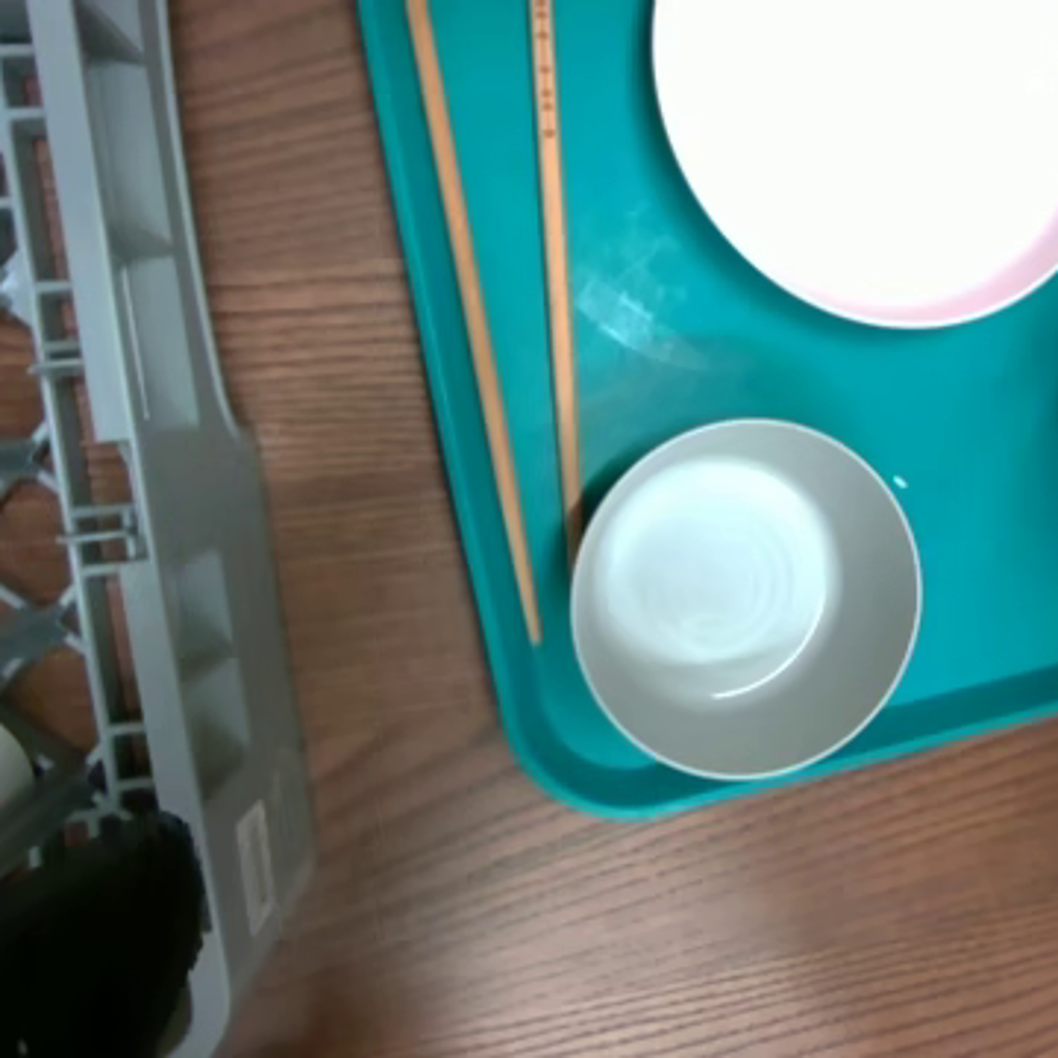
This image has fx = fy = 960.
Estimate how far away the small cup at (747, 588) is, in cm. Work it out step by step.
Real span ≈ 12.2 cm
Endpoints: (747, 421), (747, 777)
Span in pixels = 777 − 421 = 356 px
Depth = focal length × real span / span in pixels = 960 × 12.2 / 356 = 32.9 cm
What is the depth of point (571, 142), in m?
0.337
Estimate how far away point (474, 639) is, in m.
0.348
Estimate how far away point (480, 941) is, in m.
0.357
